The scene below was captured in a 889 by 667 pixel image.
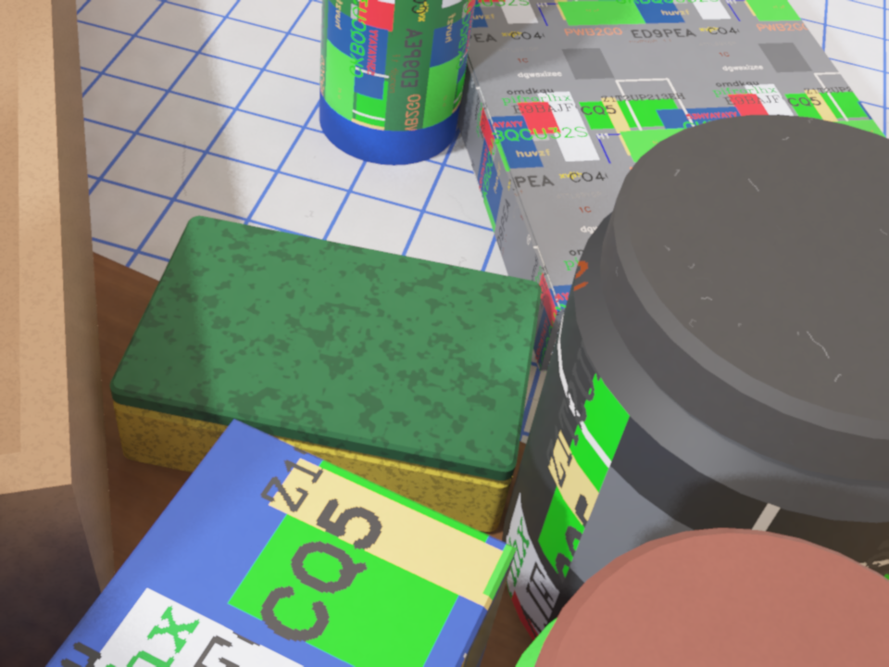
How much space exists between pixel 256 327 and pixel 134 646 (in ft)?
0.371

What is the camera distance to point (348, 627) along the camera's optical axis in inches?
7.16

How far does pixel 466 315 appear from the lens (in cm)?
28.7

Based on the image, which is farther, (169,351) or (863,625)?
(169,351)

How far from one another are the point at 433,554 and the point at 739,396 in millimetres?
62

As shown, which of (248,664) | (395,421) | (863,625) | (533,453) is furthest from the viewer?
(395,421)

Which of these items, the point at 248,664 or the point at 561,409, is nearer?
the point at 248,664

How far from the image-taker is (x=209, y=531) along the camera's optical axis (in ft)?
0.627

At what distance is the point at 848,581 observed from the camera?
0.148 meters

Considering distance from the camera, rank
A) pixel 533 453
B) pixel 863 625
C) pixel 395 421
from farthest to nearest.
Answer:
pixel 395 421 → pixel 533 453 → pixel 863 625

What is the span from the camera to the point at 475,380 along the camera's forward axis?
272 millimetres

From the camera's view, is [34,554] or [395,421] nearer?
[34,554]

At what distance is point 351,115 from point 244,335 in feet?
0.375

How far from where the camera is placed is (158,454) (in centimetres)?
27.5

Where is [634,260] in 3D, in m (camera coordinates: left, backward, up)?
(-0.032, -0.182, 0.012)

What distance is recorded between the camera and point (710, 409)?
0.571 ft

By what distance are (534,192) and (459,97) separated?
0.202ft

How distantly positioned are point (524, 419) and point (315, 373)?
68 mm

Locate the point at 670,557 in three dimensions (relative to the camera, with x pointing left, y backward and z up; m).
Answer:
(-0.031, -0.147, -0.031)

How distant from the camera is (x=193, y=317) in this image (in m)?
0.276

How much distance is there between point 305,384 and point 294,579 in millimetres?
85

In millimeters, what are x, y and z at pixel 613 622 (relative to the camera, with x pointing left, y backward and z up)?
(-22, -140, -38)

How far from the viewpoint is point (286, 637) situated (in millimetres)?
180
